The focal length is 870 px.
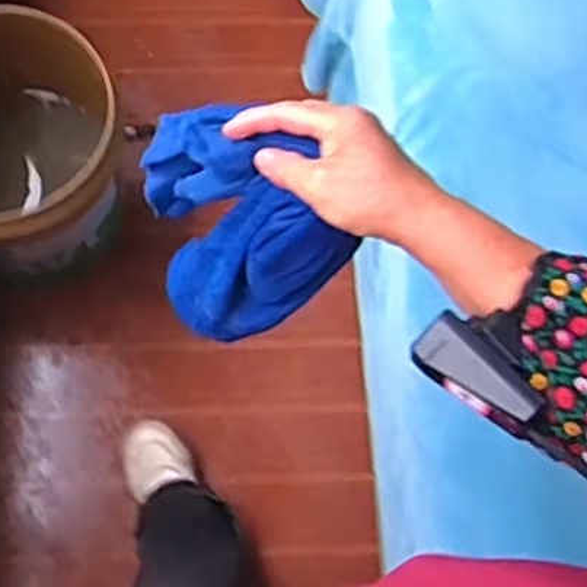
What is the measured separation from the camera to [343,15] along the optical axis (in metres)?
1.27

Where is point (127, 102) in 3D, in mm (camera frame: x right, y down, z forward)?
(-295, -338, 1507)

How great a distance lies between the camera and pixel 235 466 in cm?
135.7

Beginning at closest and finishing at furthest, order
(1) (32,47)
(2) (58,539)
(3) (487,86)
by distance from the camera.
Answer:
(3) (487,86) < (1) (32,47) < (2) (58,539)

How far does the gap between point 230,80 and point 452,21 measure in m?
0.59

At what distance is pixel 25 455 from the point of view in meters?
1.36

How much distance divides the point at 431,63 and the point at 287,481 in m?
0.67

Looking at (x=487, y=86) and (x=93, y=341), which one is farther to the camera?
(x=93, y=341)

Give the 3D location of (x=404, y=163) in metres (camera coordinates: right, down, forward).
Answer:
(0.062, -0.074, 0.494)

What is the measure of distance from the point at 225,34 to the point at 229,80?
9.3 cm

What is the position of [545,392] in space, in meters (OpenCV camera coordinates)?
(0.123, 0.047, 0.448)

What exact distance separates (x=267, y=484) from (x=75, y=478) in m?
0.29

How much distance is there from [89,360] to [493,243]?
102.4 centimetres

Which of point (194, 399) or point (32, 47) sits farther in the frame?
point (194, 399)

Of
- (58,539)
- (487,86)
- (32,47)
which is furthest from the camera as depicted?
(58,539)

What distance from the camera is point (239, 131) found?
0.53 m

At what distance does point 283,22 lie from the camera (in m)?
1.52

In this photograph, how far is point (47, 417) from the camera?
1374 mm

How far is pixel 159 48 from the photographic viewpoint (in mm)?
1520

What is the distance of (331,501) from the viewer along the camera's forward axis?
1325mm

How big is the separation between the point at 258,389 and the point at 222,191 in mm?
815

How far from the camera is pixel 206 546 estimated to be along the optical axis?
1.10 m

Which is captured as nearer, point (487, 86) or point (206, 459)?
point (487, 86)
